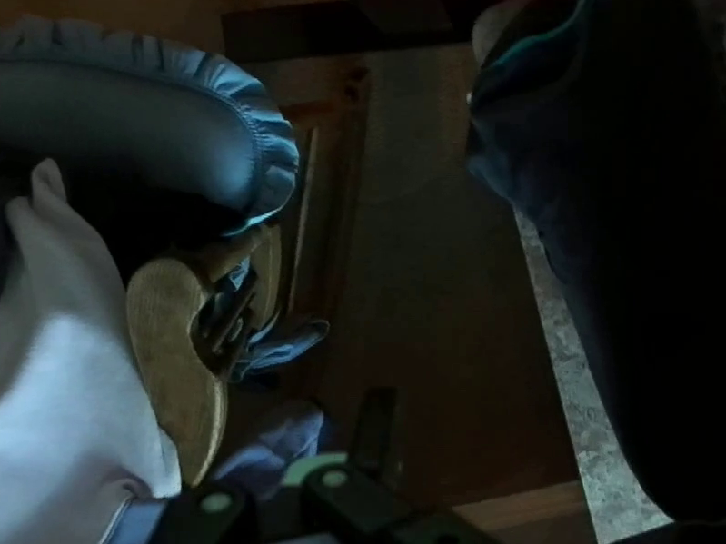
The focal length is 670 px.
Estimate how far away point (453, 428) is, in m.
1.261
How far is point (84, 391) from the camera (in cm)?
54.3
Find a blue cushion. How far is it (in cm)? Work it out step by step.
Position in the image: (118, 101)
Edges: (71, 159), (104, 31)
Apparent size = √((104 − 71)² + (159 − 31)²) = 132 px
Actual size ≈ 14.0 cm
Depth = focal length × actual size / apparent size = 670 × 14.0 / 132 = 71.1 cm
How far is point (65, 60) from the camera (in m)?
0.709
